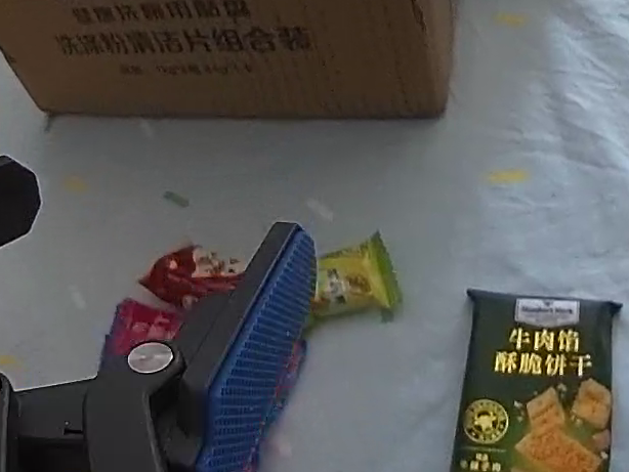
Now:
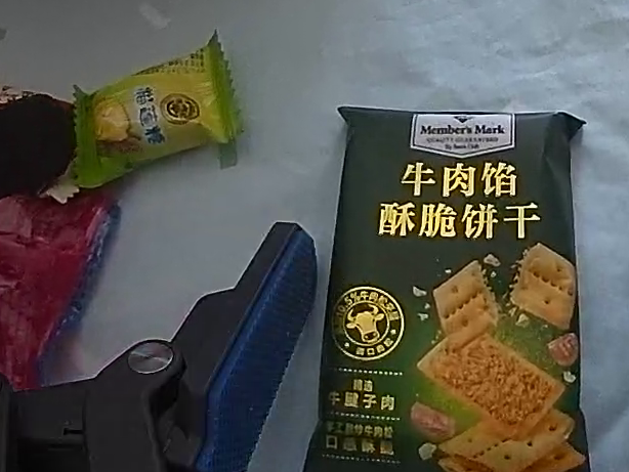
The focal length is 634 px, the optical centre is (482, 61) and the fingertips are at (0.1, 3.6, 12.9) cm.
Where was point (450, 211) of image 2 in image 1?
[538, 358]
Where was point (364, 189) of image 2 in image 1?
[485, 343]
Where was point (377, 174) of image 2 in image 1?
[493, 334]
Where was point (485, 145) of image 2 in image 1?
[560, 320]
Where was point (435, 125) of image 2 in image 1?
[530, 306]
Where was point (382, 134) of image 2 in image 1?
[496, 310]
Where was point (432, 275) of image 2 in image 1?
[526, 395]
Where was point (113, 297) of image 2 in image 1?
[302, 404]
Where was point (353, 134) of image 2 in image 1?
[478, 309]
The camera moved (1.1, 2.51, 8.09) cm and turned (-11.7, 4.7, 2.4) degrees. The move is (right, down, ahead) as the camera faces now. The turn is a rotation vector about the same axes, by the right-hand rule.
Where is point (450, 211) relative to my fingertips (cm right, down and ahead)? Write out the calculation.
Same point in image 1: (538, 358)
Lens distortion: too large to triangulate
Depth by eye ≈ 11.7 cm
Right of the camera = (x − centre x) × depth / focal length = (450 − 482) × 11.7 / 634 = -0.6 cm
Down from the camera = (y − centre y) × depth / focal length = (211 − 61) × 11.7 / 634 = 2.8 cm
From the fingertips = (right, down, depth) − fingertips = (-0.6, 2.8, 11.7) − (0.1, 3.6, 12.9) = (-0.7, -0.8, -1.2) cm
Is that point where the fingertips would close? maybe
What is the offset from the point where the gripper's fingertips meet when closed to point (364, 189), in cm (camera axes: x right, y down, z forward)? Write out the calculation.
Same point in image 1: (485, 343)
Lens distortion: large, but it has little effect on this depth
With the camera's turn undone = (485, 343) rotated by (11.7, -4.7, -2.4) degrees = (443, 200)
Shift in x = 443 − 364 = 79 px
Pixels from centre = 443 − 482 = -39 px
Depth = (focal length × move right − pixels from centre × move ahead) / shift = (634 × 1.1 − (-39) × 8.09) / 79 = (697.4 − (-315.51)) / 79 = 1012.91 / 79 = 12.8 cm
Right of the camera ≈ -2.5 cm
Down from the camera ≈ 2.7 cm
From the fingertips = (right, down, depth) − fingertips = (-2.5, 2.7, 12.8) − (0.1, 3.6, 12.9) = (-2.6, -0.9, -0.1) cm
Is that point where the fingertips would close? maybe
